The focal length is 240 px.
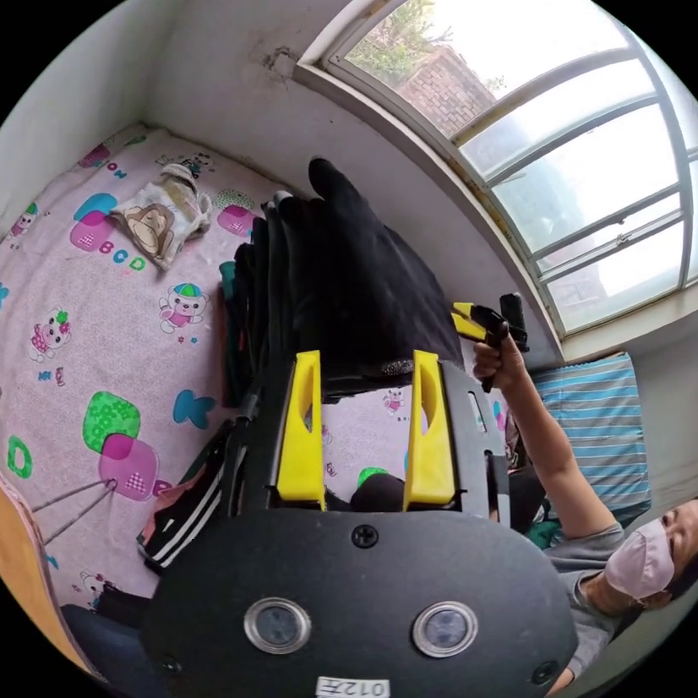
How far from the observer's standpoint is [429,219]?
0.960 metres

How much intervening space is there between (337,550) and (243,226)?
36.71 inches

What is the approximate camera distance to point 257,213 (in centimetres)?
79.4

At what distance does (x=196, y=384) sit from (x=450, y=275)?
1308 millimetres

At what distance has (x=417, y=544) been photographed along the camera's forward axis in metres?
0.042

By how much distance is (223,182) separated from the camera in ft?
2.412

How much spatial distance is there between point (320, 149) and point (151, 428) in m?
1.079

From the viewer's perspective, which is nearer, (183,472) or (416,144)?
(183,472)

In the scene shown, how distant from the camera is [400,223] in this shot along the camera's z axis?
1.019m

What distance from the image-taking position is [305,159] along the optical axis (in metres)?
0.795

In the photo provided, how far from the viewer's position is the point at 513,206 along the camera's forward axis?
3.356ft

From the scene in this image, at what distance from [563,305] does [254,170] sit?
2.445m

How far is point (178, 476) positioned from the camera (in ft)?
1.389

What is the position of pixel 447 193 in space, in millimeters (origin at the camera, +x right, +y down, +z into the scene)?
(397, -639, 807)

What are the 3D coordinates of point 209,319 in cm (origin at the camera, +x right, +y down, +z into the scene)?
(-38.5, -8.2, 59.0)

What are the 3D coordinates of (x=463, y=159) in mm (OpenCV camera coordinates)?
(515, -876, 810)

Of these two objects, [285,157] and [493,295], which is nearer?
[285,157]

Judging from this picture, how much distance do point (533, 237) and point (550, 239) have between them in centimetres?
13.4

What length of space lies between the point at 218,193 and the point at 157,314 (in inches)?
20.87

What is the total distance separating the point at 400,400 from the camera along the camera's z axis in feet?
3.116

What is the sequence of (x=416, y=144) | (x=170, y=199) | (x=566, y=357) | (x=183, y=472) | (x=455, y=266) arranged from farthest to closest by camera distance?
(x=566, y=357) > (x=455, y=266) > (x=416, y=144) > (x=170, y=199) > (x=183, y=472)

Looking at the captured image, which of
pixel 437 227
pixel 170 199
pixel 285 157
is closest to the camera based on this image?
pixel 170 199

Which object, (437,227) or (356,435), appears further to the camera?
(437,227)
